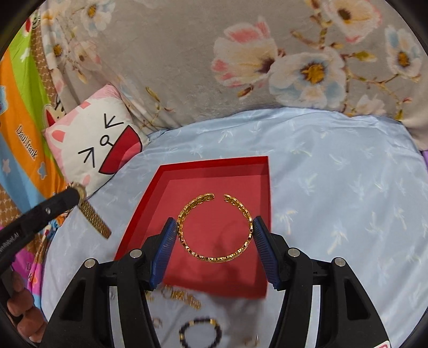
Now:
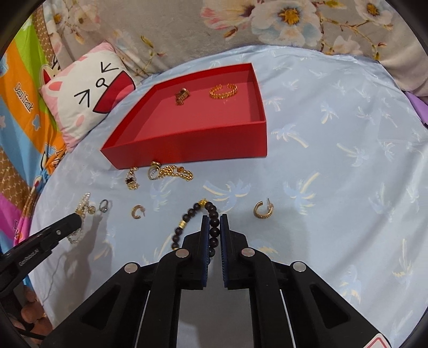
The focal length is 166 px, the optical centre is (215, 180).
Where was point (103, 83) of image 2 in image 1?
[107, 142]
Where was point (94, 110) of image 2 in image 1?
[99, 171]
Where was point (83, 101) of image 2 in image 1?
[88, 160]
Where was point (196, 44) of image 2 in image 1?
[207, 103]
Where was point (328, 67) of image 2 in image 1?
[350, 147]
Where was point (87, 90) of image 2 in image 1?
[92, 148]
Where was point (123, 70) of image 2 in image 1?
[128, 124]
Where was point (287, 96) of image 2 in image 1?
[300, 208]
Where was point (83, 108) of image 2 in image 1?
[88, 168]
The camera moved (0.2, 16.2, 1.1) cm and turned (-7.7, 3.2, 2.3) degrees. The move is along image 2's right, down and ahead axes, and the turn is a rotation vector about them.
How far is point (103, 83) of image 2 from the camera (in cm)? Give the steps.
Same point in image 1: (107, 142)
Lens distortion: too large to triangulate
Estimated depth ≈ 40.3 cm
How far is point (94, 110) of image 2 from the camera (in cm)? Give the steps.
Same point in image 1: (99, 171)
Lens distortion: too large to triangulate
Estimated depth ≈ 41.3 cm
